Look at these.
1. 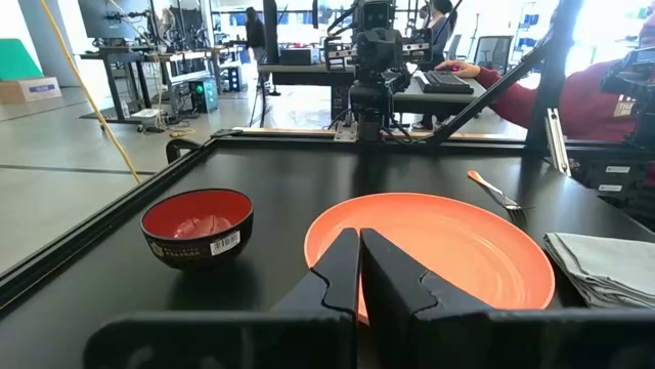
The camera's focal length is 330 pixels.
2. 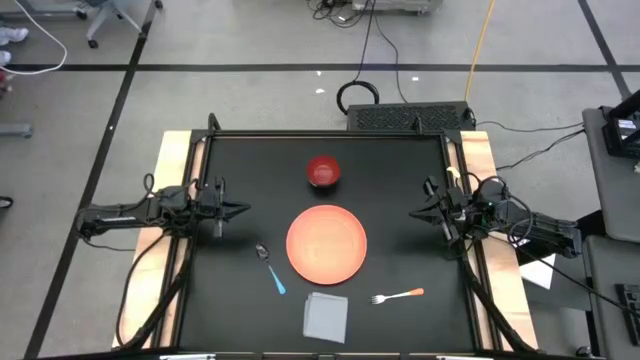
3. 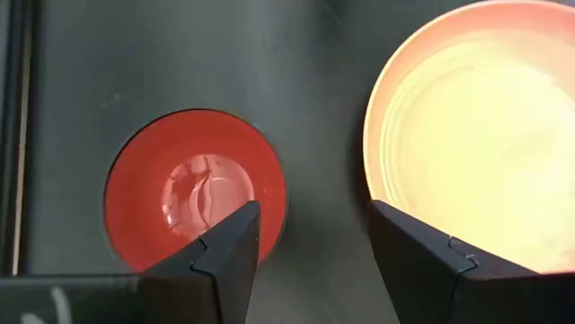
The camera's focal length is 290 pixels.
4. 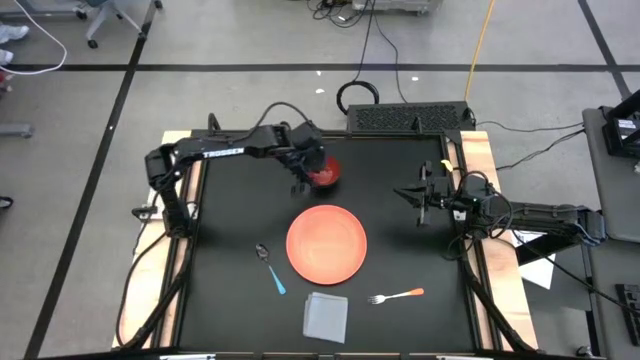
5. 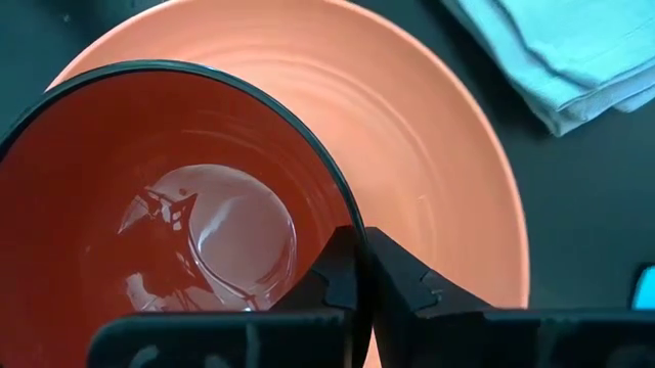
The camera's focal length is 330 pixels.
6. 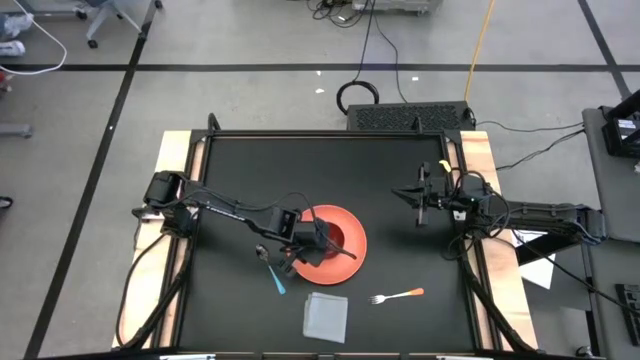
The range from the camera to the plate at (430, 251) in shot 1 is 38.6 cm.
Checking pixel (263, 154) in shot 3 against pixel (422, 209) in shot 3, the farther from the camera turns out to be pixel (422, 209) in shot 3.
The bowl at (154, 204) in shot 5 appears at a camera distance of 12.9 cm.
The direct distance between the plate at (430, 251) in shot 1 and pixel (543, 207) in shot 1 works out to 24.1 cm.
